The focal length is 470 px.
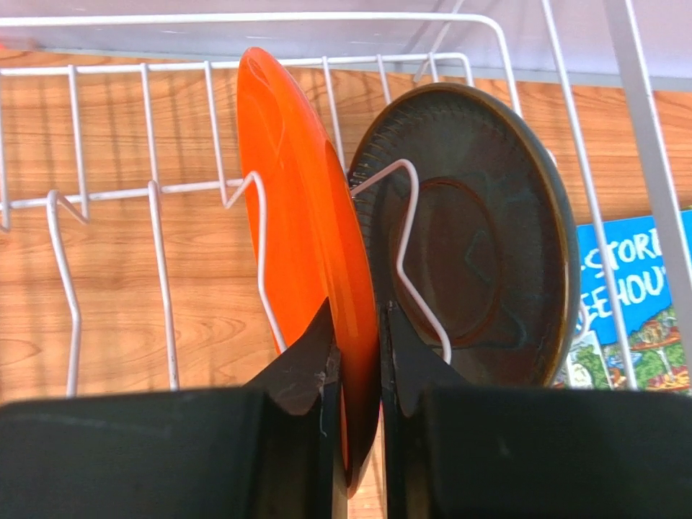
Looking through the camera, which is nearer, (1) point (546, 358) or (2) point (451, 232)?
(1) point (546, 358)

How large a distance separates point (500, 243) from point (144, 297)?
172 mm

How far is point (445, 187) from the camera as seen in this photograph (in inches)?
7.14

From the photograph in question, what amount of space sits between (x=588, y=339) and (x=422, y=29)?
0.640 feet

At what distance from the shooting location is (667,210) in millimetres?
164

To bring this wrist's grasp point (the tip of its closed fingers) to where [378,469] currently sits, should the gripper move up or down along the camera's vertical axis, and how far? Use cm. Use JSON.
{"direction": "down", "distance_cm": 9.4}

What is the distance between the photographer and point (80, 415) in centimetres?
3.4

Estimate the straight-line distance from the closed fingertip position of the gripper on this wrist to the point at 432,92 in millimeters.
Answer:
91

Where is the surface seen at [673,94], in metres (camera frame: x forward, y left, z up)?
(0.309, -0.228, 0.115)

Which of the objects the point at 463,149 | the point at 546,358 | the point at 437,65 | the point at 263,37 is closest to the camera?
the point at 546,358

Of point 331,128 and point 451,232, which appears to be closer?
point 451,232

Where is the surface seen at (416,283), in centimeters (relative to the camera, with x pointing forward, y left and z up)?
(19.8, -3.0, -1.0)

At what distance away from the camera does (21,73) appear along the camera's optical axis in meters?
0.23

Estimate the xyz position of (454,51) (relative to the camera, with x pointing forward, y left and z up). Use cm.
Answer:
(27.1, -6.4, 12.3)

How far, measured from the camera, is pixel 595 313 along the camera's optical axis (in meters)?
0.26

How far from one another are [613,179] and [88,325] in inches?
12.47

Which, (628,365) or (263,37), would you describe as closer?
(628,365)

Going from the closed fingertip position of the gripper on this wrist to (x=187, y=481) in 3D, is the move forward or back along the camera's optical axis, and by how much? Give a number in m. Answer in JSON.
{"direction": "back", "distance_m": 0.116}

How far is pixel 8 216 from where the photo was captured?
22.6cm

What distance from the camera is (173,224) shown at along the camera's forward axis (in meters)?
0.24

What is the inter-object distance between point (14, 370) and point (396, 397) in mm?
219

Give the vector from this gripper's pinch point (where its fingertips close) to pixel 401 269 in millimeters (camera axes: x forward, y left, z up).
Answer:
(45, -17, 12)

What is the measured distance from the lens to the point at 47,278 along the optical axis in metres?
0.23

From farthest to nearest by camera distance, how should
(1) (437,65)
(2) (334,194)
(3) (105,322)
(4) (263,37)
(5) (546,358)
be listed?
(1) (437,65) > (4) (263,37) > (3) (105,322) > (5) (546,358) > (2) (334,194)

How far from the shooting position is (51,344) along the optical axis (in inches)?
8.81

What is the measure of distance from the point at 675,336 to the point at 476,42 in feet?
0.68

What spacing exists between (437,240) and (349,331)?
0.10m
